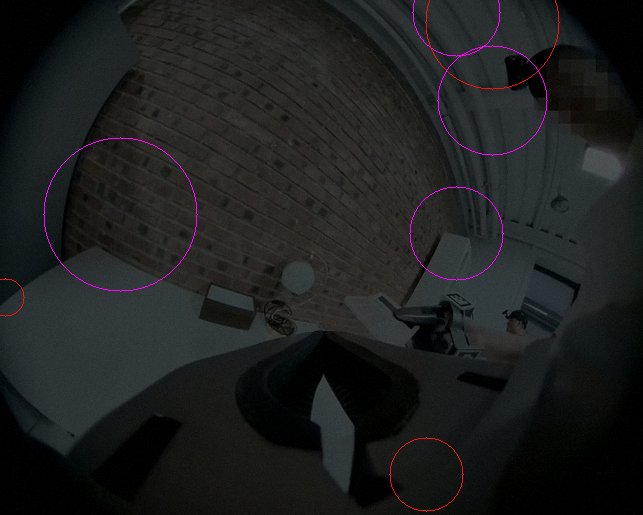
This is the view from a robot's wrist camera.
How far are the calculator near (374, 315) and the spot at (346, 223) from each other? 585mm
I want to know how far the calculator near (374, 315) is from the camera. 278mm
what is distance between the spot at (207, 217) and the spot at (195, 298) 340mm
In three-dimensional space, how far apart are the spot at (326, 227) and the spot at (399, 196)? 571mm
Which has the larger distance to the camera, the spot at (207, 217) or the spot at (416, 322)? The spot at (207, 217)
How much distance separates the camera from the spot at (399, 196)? 903mm
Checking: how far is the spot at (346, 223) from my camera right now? 783mm
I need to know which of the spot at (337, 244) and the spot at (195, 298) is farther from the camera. The spot at (337, 244)
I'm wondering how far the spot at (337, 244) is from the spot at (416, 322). 585mm
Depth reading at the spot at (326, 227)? 735mm
